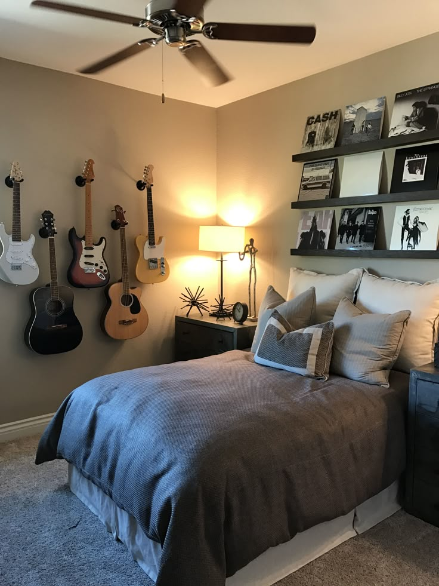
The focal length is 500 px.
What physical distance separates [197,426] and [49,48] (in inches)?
95.3

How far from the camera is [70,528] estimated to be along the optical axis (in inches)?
91.3

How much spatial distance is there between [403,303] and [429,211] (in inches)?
22.5

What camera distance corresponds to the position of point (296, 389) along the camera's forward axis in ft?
7.72

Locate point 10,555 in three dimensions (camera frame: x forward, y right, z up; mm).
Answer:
(2123, -887, -1114)

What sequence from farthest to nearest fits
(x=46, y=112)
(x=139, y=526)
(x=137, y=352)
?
(x=137, y=352) > (x=46, y=112) > (x=139, y=526)

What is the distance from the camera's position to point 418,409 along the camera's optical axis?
7.62ft

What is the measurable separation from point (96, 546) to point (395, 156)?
2626 mm

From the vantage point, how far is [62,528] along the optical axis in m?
2.32

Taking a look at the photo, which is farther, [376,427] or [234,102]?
[234,102]

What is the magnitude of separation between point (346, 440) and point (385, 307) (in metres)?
0.95

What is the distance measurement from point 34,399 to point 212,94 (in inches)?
104

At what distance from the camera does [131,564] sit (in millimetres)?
2068

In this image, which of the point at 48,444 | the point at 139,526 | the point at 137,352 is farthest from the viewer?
the point at 137,352

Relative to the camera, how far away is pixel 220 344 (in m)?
3.62

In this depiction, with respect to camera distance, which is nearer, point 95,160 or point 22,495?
point 22,495

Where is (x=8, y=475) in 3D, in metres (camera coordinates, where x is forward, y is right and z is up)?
(2.86, -1.20, -1.04)

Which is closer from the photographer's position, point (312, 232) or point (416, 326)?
point (416, 326)

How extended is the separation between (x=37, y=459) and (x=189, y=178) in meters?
2.49

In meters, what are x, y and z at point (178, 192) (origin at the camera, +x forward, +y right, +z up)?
(4.10, -0.34, 0.83)

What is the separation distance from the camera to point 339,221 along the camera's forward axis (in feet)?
10.9

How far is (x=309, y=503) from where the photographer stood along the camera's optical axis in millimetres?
1939

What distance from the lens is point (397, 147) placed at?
2986mm
